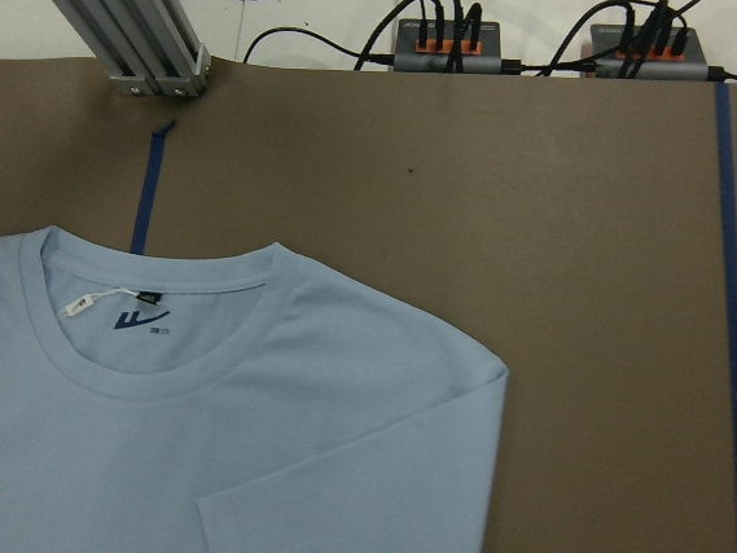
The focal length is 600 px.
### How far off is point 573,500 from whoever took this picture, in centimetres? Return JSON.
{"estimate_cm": 36.3}

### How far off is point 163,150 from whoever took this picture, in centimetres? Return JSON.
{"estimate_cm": 43.4}

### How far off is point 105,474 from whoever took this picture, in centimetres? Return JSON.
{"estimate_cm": 37.9}

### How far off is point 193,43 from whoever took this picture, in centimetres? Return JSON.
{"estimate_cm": 40.4}

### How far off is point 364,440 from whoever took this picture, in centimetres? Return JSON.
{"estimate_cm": 37.6}

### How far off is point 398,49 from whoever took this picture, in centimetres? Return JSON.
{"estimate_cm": 52.1}

